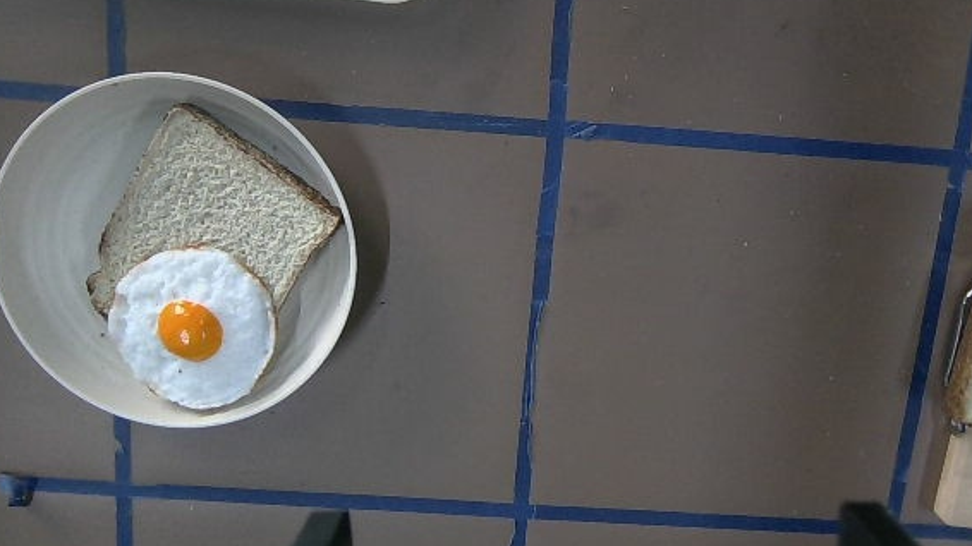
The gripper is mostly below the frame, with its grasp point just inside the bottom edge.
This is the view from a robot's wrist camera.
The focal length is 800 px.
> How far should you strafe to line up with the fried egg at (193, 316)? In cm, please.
19.7 cm to the left
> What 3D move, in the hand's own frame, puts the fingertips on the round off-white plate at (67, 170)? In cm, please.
26.9 cm to the left, 6.2 cm up, 28.8 cm forward
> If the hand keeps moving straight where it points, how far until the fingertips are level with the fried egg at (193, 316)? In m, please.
about 0.276 m
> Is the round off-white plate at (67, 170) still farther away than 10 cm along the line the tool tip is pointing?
yes
